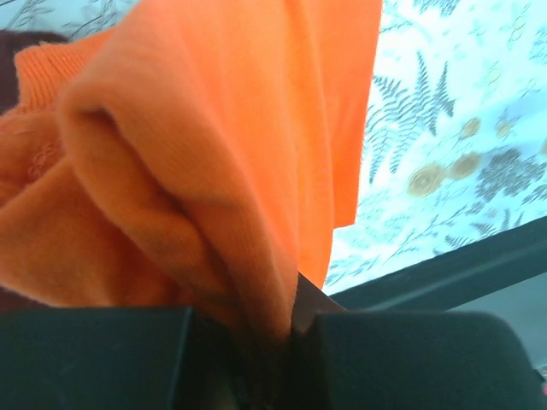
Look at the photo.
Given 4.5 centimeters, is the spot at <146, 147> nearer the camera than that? no
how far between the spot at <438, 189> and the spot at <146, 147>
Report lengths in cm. It's about 31.6 centimeters.
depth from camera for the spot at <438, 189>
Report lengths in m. Looks like 0.318 meters.
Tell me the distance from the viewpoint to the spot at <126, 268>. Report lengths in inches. I'd say 3.4 inches.
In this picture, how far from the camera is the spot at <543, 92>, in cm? 28.3 centimeters, roughly.
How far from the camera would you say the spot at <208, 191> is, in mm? The spot at <208, 191> sits about 68 millimeters away.
